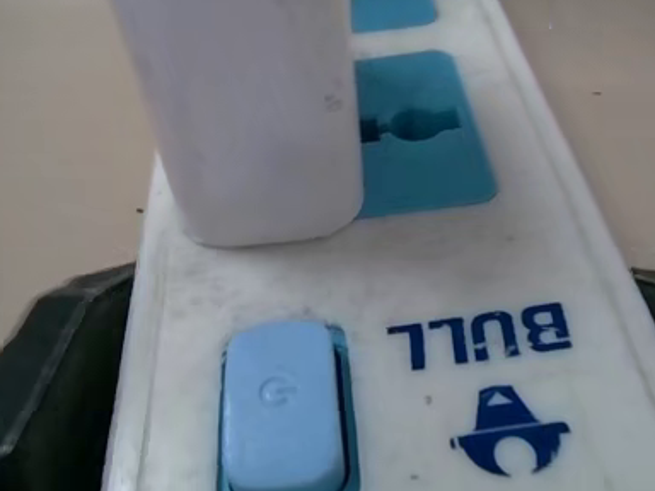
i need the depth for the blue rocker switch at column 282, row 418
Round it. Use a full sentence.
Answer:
The blue rocker switch at column 282, row 418 sits 0.06 m from the camera.
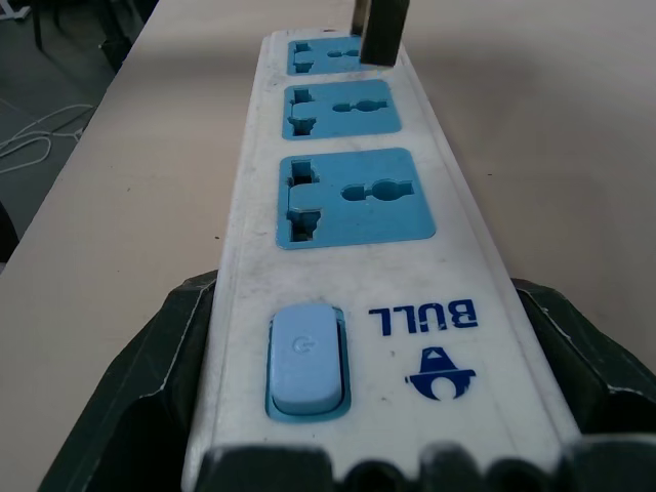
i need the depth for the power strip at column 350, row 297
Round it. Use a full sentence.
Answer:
The power strip at column 350, row 297 sits 0.07 m from the camera.
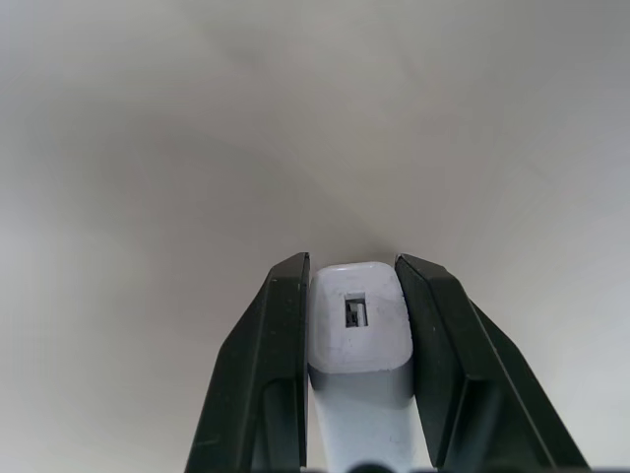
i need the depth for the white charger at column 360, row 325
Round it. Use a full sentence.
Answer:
The white charger at column 360, row 325 sits 0.09 m from the camera.
